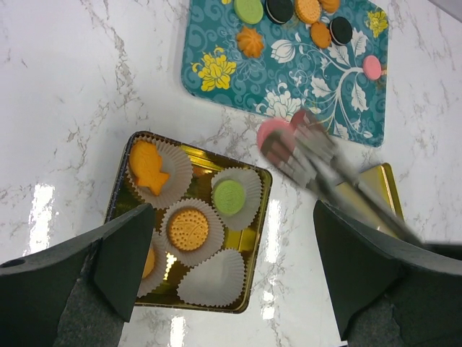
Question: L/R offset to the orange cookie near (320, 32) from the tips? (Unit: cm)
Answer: right 14.0 cm

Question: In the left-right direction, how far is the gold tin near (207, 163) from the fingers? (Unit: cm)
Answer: left 3.0 cm

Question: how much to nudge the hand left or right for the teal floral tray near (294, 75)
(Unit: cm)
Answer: right 9.3 cm

